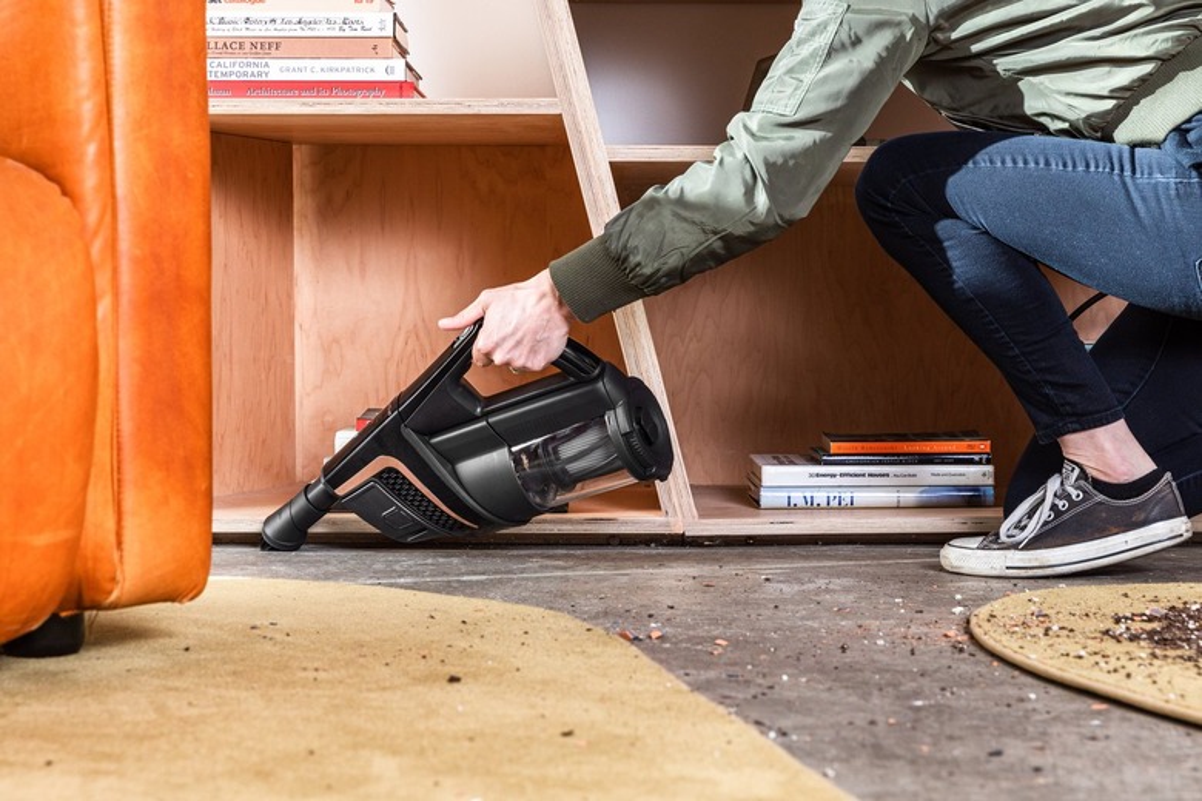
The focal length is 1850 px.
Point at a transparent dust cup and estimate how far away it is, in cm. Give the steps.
Pixel: (597, 453)
Edge pixels: (521, 484), (666, 425)
Span in the image = sqrt((666 - 521)**2 + (484 - 425)**2) = 157 px
True span ~ 16.4 cm
Depth = focal length * true span / span in the image = 1850 * 16.4 / 157 = 193.2 cm
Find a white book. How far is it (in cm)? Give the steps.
Pixel: (862, 475)
Edge pixels: (751, 469), (991, 478)
Span in the image = sqrt((991 - 751)**2 + (478 - 469)**2) = 240 px
True span ~ 29.0 cm
Depth = focal length * true span / span in the image = 1850 * 29.0 / 240 = 223.5 cm
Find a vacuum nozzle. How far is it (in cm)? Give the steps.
Pixel: (296, 518)
Edge pixels: (261, 549), (329, 490)
Span in the image = sqrt((329 - 261)**2 + (549 - 490)**2) = 90 px
True span ~ 10.1 cm
Depth = focal length * true span / span in the image = 1850 * 10.1 / 90 = 207.6 cm
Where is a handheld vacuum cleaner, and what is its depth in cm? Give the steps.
Pixel: (484, 452)
Edge pixels: (268, 516), (660, 408)
Span in the image = sqrt((660 - 268)**2 + (516 - 408)**2) = 407 px
True span ~ 43.2 cm
Depth = focal length * true span / span in the image = 1850 * 43.2 / 407 = 196.4 cm
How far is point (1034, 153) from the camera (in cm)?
189.3
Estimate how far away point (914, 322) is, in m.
2.533
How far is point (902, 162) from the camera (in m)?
1.969
